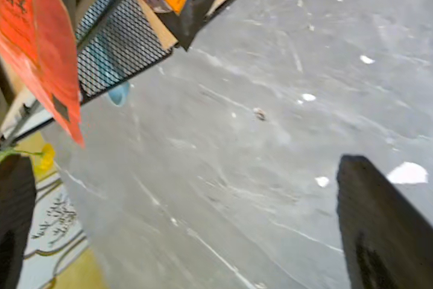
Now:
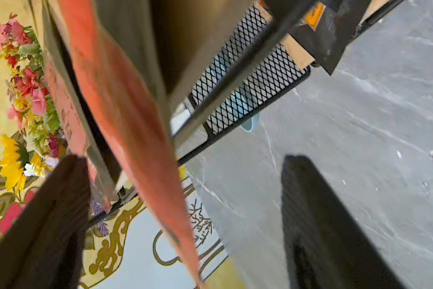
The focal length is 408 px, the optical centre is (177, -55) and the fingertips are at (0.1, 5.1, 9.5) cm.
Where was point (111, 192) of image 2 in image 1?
[0, 126]
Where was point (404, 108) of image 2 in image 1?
[239, 76]
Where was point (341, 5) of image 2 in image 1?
out of view
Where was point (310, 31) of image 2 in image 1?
[174, 16]
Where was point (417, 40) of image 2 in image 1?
[250, 22]
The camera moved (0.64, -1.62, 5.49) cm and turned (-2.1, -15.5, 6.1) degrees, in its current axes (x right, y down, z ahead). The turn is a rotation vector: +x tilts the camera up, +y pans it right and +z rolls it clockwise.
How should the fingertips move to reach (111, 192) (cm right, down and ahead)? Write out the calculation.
Same point in image 1: (0, 126)
Lens distortion: small
With the camera's turn undone = (0, 126) rotated by (2.1, 15.5, -6.1) degrees = (139, 107)
Parallax in y = 107 − 192 = -85 px
Pixels from centre = 107 − (-55) = 162 px
Depth = (focal length × move down − pixels from centre × move ahead) ÷ parallax = (408 × (-1.62) − 162 × 5.49) ÷ (-85) = (-660.96 − 889.38) ÷ (-85) = -1550.34 ÷ (-85) = 18.2 cm
Right of the camera ≈ -2.9 cm
Down from the camera ≈ 10.3 cm
Offset = (right, down, depth) − fingertips = (-2.9, 10.3, 18.2) − (0.1, 5.1, 9.5) = (-3.0, 5.2, 8.7) cm
If I closed now, would that point be between the fingertips? no
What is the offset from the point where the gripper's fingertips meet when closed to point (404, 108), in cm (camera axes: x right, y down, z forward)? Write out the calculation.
Same point in image 1: (239, 76)
Lens distortion: small
With the camera's turn undone = (239, 76) rotated by (2.1, 15.5, -6.1) degrees = (373, 56)
Parallax in y = 56 − 108 = -52 px
Pixels from centre = 56 − (-55) = 111 px
Depth = (focal length × move down − pixels from centre × move ahead) ÷ parallax = (408 × (-1.62) − 111 × 5.49) ÷ (-52) = (-660.96 − 609.39) ÷ (-52) = -1270.35 ÷ (-52) = 24.4 cm
Right of the camera ≈ 13.5 cm
Down from the camera ≈ 9.1 cm
Offset = (right, down, depth) − fingertips = (13.5, 9.1, 24.4) − (0.1, 5.1, 9.5) = (13.4, 4.0, 14.9) cm
If I closed now, would that point be between the fingertips? no
